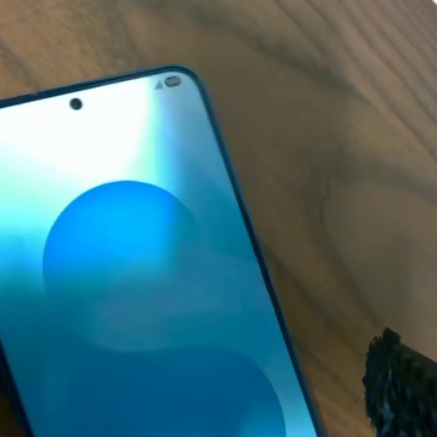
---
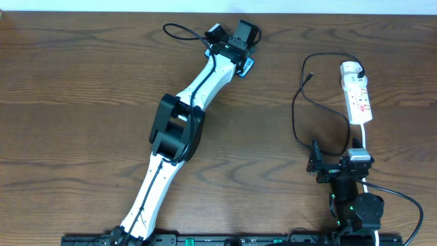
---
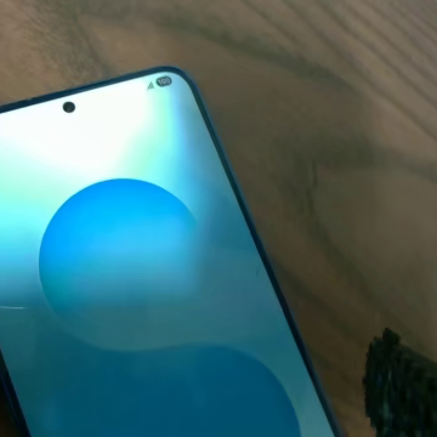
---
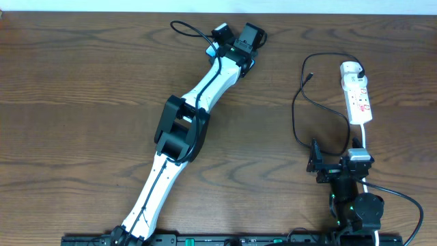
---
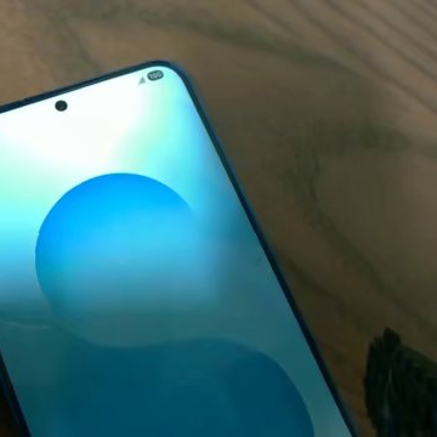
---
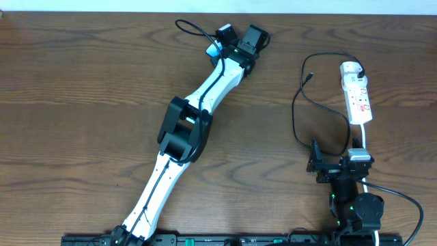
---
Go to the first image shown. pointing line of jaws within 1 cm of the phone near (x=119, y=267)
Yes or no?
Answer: No.
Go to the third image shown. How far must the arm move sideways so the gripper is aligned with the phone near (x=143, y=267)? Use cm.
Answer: Left: 0.9 cm.
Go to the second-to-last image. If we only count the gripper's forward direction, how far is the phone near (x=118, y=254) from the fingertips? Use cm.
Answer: 1.3 cm.
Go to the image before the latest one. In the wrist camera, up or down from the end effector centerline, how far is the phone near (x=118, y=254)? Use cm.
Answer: Up: 2.1 cm.
